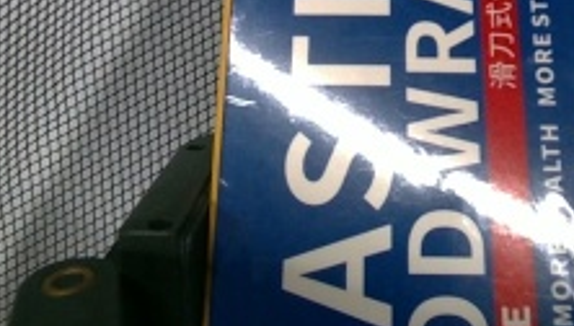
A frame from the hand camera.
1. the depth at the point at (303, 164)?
3.0in.
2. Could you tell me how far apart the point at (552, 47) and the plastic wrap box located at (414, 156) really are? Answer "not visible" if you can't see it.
1.0in.
